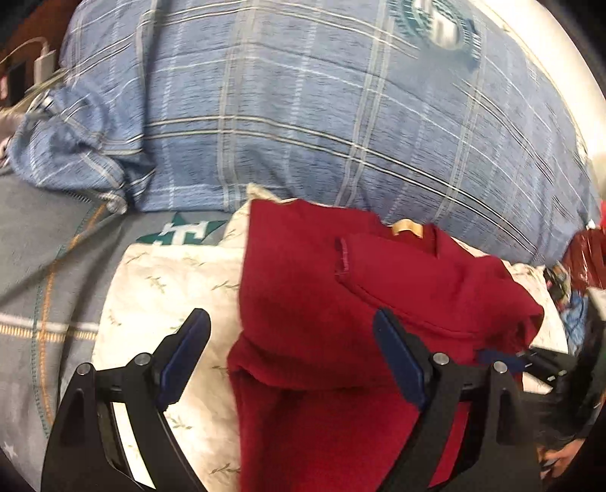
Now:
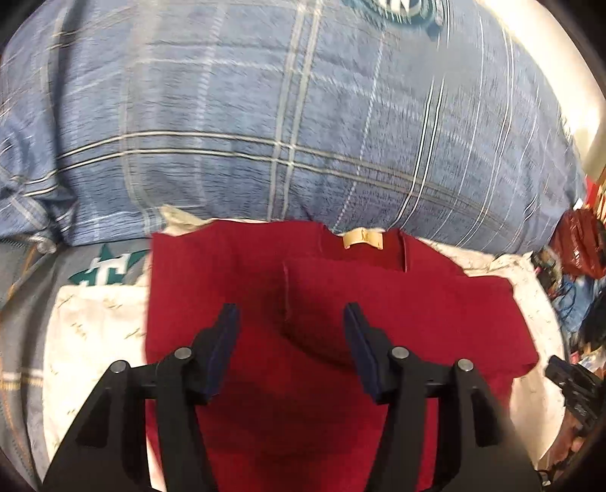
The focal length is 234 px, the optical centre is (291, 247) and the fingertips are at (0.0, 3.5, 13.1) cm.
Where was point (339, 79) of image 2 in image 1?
[401, 100]
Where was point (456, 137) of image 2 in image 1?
[484, 154]
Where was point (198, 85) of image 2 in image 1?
[293, 87]
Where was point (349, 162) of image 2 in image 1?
[404, 167]
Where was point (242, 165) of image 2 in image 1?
[324, 158]
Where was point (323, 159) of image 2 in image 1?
[385, 162]
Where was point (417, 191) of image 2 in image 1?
[452, 195]
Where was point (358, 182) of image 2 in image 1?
[409, 183]
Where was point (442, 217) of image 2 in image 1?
[469, 219]
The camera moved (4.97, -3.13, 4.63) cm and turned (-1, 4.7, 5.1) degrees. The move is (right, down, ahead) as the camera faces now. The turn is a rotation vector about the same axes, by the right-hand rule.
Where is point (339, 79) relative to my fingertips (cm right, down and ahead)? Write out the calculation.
Match in image 1: (401, 100)
Lens distortion: too large to triangulate
Estimated depth ~ 16.3 cm
Right of the camera ~ 4.2 cm
Down from the camera ~ -14.8 cm
Offset = (right, down, depth) - fingertips = (4.2, -14.8, 16.3) - (0.0, 3.5, 13.1) = (4.2, -18.3, 3.2) cm
Would the fingertips close on that exact spot? no
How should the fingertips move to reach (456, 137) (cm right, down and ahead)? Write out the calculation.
Match in image 1: (484, 154)
Lens distortion: too large to triangulate
Estimated depth ~ 20.2 cm
Right of the camera ~ 19.5 cm
Down from the camera ~ -13.0 cm
Offset = (right, down, depth) - fingertips = (19.5, -13.0, 20.2) - (0.0, 3.5, 13.1) = (19.5, -16.5, 7.1) cm
Would the fingertips close on that exact spot? no
